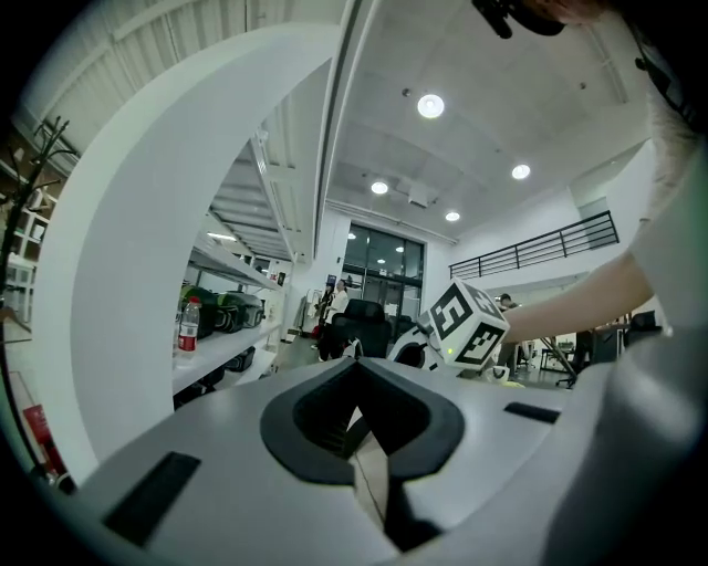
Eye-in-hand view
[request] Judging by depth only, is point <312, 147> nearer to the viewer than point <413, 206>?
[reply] yep
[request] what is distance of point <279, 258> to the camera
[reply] 2.10 m, roughly.
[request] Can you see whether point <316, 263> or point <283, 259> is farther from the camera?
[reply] I think point <316, 263>.
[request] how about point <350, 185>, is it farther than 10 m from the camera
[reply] nope
